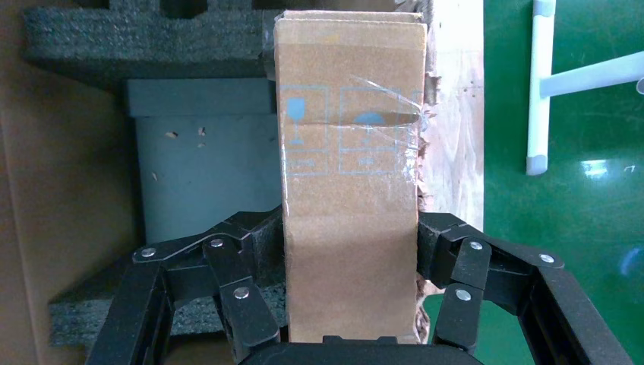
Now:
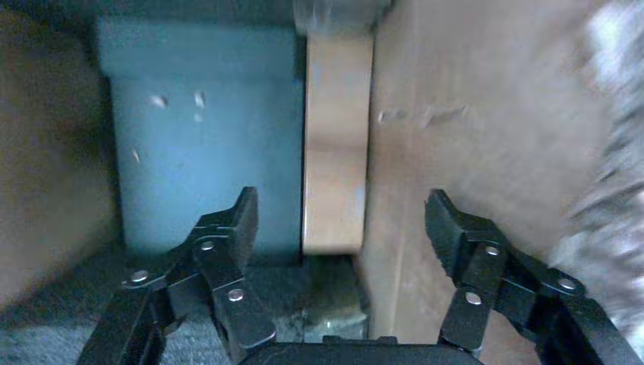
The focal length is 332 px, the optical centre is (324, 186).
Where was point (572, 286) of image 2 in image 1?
on the gripper
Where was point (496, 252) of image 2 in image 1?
on the gripper
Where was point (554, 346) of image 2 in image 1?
on the gripper
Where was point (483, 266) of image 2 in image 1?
on the gripper
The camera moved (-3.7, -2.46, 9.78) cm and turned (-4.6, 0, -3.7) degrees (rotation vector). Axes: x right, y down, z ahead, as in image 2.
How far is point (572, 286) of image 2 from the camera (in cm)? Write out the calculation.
Same point in image 1: it moves with the camera, so can't triangulate
Depth ≈ 9.3 cm
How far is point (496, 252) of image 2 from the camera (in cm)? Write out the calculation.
Same point in image 1: it moves with the camera, so can't triangulate
Depth ≈ 10.8 cm
